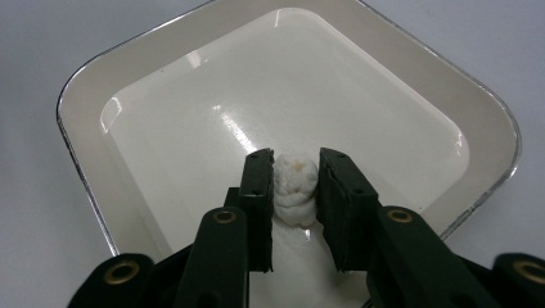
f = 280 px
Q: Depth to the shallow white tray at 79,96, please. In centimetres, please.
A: The camera is 12.7 centimetres from the shallow white tray at 79,96.
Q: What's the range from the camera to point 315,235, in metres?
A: I'd estimate 0.102 metres.
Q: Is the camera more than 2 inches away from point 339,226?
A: Yes.
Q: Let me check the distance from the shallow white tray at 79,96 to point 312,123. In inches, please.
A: It's about 4.3 inches.
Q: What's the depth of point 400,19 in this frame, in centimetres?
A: Looks like 16.1 centimetres.
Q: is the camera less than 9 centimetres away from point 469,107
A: No.
